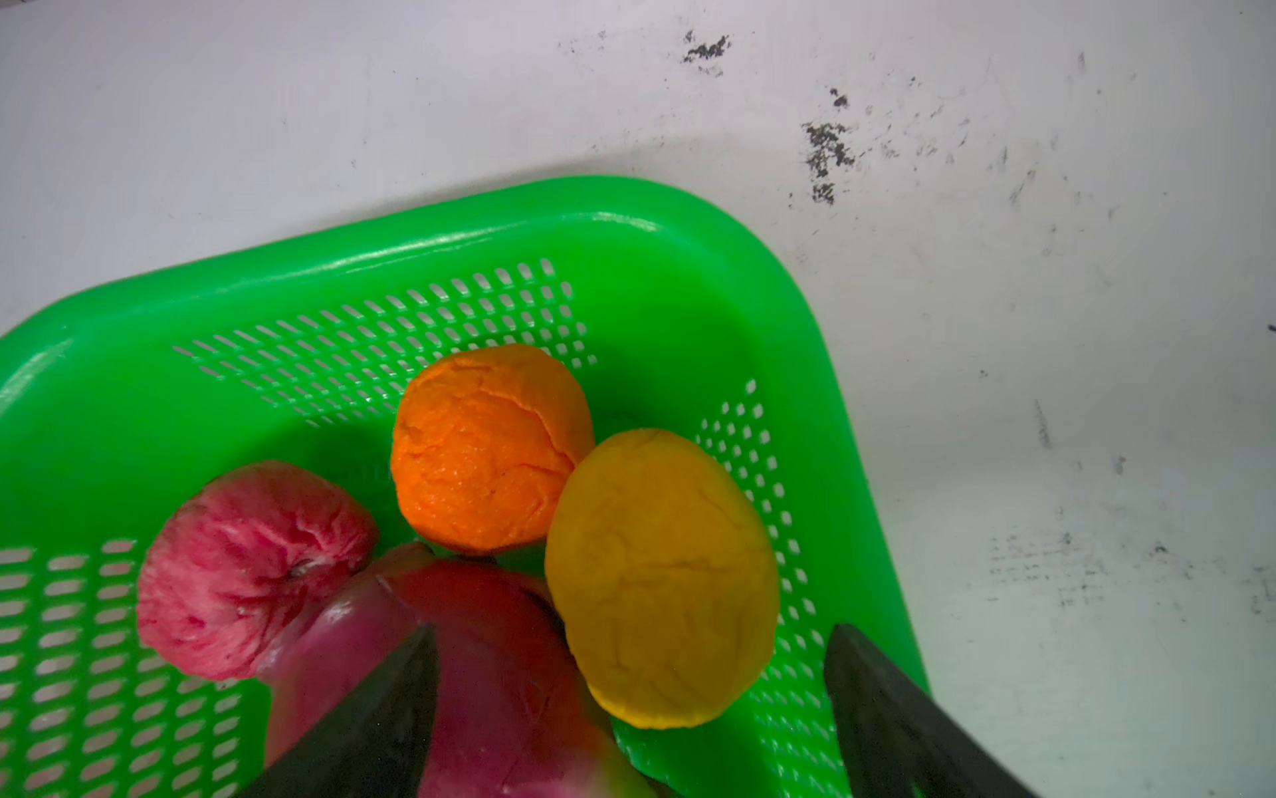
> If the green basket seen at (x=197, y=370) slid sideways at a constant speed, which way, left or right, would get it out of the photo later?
Right.
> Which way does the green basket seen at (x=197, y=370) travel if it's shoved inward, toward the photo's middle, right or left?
Right.
